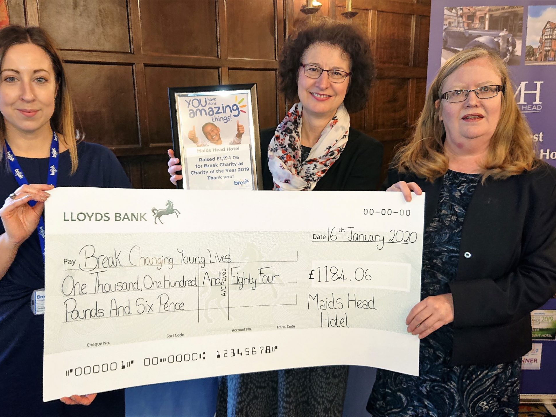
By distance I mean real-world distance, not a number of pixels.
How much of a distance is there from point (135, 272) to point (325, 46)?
3.59 feet

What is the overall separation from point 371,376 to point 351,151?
909mm

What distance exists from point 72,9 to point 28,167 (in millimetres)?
1556

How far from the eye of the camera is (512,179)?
1291 mm

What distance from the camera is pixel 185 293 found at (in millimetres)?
1201

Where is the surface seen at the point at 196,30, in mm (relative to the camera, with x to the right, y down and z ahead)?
(-546, -1183, 2817)

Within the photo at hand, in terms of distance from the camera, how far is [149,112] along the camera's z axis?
275 cm

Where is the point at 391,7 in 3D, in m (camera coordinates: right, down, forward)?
(1.01, -1.79, 3.82)

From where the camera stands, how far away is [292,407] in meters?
1.32

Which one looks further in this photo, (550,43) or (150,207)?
(550,43)

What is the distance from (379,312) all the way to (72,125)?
3.74 ft

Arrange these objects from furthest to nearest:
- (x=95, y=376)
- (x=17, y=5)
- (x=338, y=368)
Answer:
(x=17, y=5)
(x=338, y=368)
(x=95, y=376)

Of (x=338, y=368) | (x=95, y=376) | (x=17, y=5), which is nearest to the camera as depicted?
(x=95, y=376)

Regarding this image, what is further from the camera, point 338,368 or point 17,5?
point 17,5

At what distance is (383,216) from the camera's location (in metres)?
1.26

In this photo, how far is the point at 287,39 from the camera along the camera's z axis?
5.92 feet

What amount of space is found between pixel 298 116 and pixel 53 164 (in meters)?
0.92

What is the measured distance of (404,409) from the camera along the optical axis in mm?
1341

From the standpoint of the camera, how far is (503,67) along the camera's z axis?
132 centimetres

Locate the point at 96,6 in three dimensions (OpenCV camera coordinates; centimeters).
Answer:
(-106, -118, 245)

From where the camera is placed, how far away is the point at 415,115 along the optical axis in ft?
13.7

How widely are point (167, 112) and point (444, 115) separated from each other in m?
1.95

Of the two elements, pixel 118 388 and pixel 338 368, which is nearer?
pixel 118 388
